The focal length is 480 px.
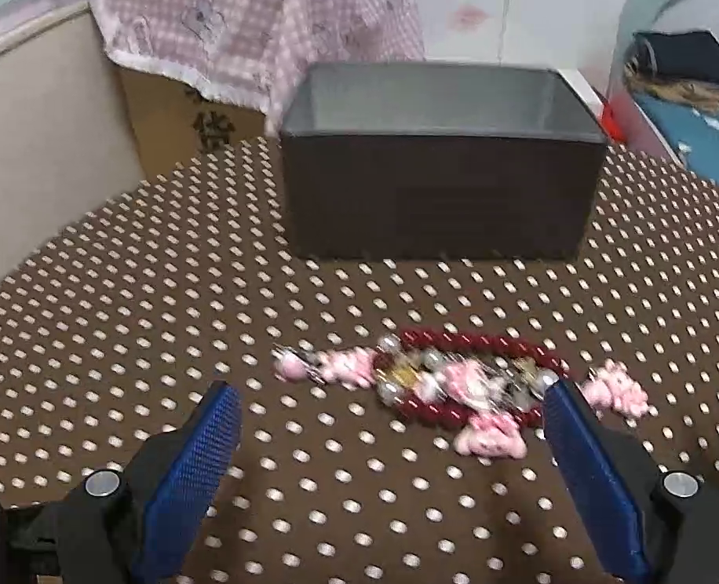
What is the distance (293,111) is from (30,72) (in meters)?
0.770

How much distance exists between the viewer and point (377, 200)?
210mm

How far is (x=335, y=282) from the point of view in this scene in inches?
8.85

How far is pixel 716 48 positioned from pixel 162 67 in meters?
1.451

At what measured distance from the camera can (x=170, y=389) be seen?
0.185 meters

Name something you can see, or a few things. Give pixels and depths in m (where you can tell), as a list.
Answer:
- dark grey open box (435, 190): 0.204 m
- dark red bead bracelet (474, 343)
- carton (171, 125): 0.953 m
- brown polka-dot table (317, 559): 0.136 m

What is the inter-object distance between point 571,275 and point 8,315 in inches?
11.64

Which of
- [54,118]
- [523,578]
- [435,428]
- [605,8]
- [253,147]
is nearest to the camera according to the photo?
[523,578]

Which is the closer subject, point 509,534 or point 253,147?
point 509,534

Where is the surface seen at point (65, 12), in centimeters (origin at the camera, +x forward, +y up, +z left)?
(69.8, 52.1, 58.5)

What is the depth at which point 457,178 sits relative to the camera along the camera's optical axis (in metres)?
0.199

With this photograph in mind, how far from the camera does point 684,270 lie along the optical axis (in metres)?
0.218

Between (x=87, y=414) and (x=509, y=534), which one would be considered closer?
(x=509, y=534)

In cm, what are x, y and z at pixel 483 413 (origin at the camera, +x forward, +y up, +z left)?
(16.0, -4.2, -4.2)

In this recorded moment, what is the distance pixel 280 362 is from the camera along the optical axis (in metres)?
0.183

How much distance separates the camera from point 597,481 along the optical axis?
79 mm

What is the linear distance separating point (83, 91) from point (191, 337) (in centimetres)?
87.3

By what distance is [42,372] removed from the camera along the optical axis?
18.9 cm
